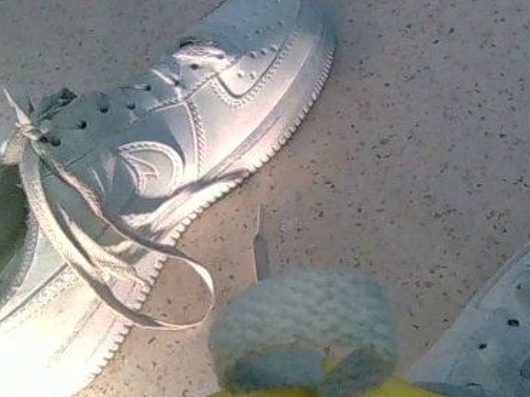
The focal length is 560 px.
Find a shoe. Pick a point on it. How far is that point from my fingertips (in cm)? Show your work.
Where the fingertips would meet: at (321, 387), depth ≈ 9.3 cm
Shoe: at (20, 292), depth ≈ 23.3 cm
Forward = object depth − fingertip depth = 23.3 − 9.3 = 14.0 cm
Right of the fingertips ≈ -12.4 cm
Down from the fingertips ≈ 1.2 cm
Total distance = √(forward² + right² + down²) = √(14.0² + (-12.4)² + 1.2²) = 18.7 cm
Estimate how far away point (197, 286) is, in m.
0.30
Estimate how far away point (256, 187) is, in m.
0.32
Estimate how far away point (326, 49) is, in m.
0.33
